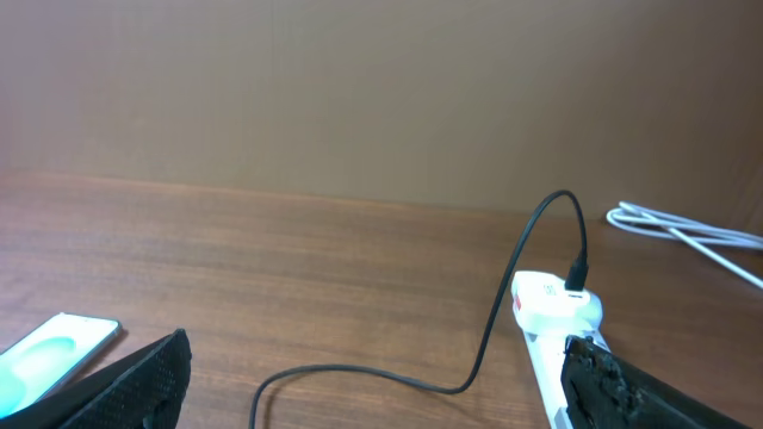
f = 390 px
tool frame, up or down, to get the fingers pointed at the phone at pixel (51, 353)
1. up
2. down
2. down
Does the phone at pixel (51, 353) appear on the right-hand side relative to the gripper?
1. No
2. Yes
1. No
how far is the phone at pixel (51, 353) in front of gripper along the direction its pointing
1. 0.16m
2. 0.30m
1. 0.16m
